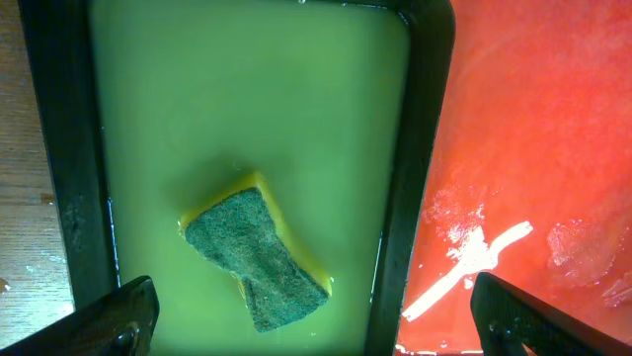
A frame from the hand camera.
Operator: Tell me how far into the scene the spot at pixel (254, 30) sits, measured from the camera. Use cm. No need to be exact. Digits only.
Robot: 18
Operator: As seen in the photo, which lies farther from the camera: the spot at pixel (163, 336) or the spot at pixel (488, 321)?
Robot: spot at pixel (163, 336)
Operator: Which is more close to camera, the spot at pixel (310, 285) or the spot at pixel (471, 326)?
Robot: spot at pixel (310, 285)
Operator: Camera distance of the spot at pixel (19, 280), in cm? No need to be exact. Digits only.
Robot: 21
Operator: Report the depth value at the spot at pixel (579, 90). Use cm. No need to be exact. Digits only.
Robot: 21
